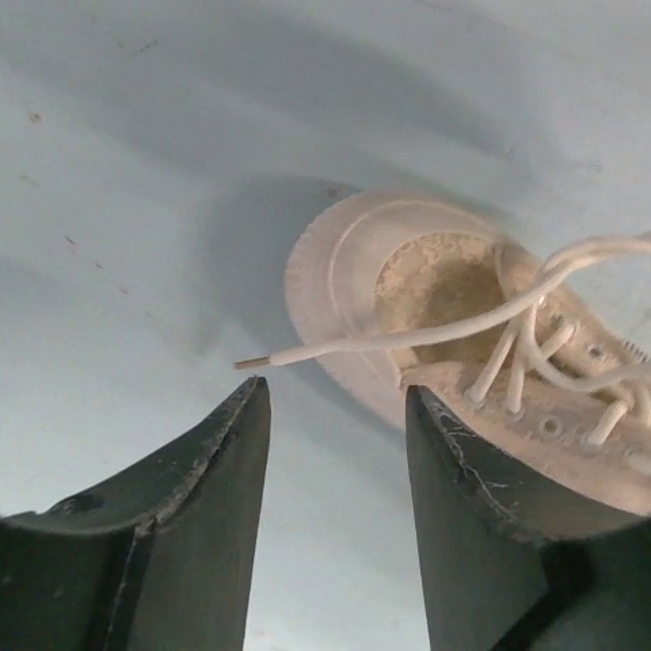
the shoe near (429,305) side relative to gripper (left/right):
right
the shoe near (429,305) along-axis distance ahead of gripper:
0.081 metres
